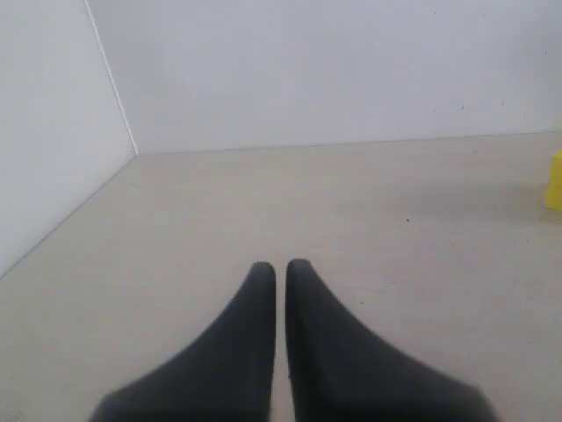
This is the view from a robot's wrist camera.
Can you tell if the surface at [32, 87] is closer to the camera than the surface at [145, 372]? Answer yes or no.
=> No.
Say the depth of the side wall at pixel [53, 132]. A rough figure will do.
=> 595 mm.
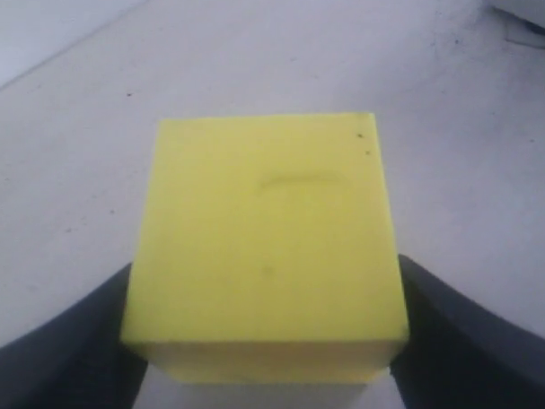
Can you tell if the surface at [293, 70] is closer to the camera than the surface at [166, 152]? Answer yes or no.
=> No.
Say the depth of the surface at [268, 342]. A rough figure will do.
=> 91 mm.
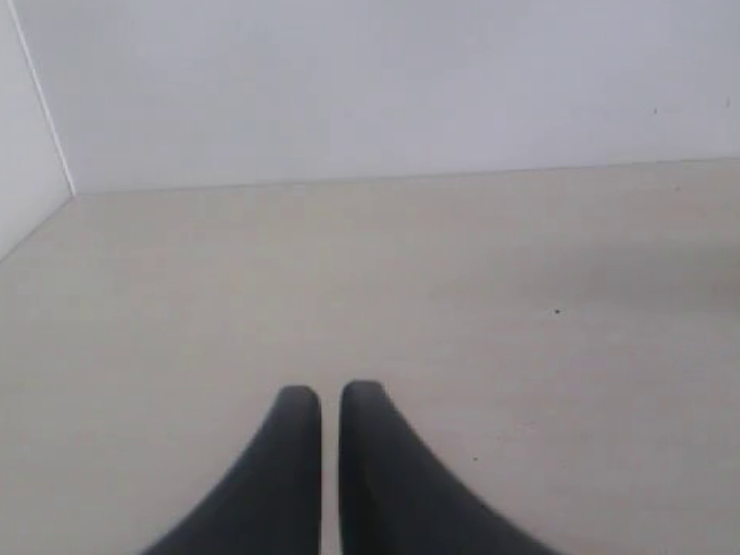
Can you tell if the surface at [105, 386] is closer to the camera than the surface at [297, 148]? Answer yes or no.
=> Yes.
Say the depth of the surface at [665, 405]. A rough figure will do.
=> 415 mm.
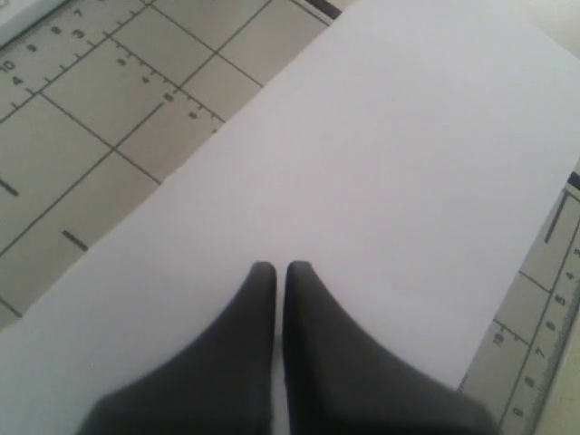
Can you tell if the paper at pixel [381, 172] is closer to the camera than the surface at [130, 275]? Answer yes or no.
=> No.
Say the depth of the base grid at pixel [91, 118]. A rough figure will do.
=> 142 mm.
